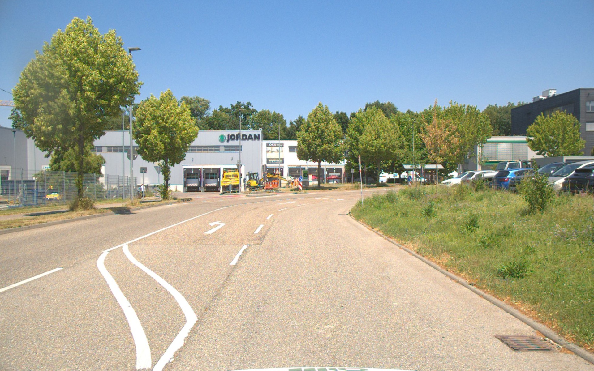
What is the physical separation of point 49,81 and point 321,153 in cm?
4508

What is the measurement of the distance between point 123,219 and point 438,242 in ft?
43.1

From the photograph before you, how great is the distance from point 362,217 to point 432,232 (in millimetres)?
7368

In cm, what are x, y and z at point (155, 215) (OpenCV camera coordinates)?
(-641, 139, 2189)

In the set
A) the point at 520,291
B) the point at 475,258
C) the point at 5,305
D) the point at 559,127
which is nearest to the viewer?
the point at 5,305

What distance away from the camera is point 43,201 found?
29.1 m

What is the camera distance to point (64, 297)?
21.4 feet

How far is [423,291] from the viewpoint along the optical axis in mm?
7269

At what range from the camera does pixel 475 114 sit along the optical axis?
5656cm

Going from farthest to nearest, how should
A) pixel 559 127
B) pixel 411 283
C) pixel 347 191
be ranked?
pixel 559 127, pixel 347 191, pixel 411 283

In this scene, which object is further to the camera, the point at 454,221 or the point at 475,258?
the point at 454,221

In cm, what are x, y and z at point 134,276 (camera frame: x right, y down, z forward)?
(-268, 144, 799)

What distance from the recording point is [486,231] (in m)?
11.9

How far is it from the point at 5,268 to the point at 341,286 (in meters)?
5.79

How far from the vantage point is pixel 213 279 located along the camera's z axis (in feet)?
26.0

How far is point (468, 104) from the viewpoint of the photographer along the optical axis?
5828 cm

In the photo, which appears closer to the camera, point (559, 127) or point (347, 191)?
point (347, 191)

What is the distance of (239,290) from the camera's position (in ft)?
23.3

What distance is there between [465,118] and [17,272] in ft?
176

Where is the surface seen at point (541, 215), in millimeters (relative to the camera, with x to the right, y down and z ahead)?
(6449, 839, 13461)

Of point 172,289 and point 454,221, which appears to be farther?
point 454,221

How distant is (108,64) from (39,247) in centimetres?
1096

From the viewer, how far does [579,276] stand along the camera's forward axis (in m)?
7.21
